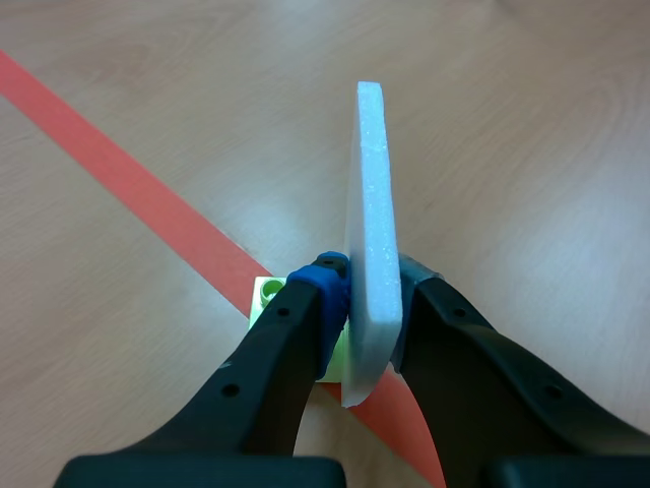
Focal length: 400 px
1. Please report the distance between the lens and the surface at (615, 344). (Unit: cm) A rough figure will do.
15
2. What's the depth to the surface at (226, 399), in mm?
65
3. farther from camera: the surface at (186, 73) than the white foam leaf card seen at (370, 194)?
Yes.
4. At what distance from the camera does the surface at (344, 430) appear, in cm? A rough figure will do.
13
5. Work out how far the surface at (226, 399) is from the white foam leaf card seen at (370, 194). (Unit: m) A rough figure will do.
0.05
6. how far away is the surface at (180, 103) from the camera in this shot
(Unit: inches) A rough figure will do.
9
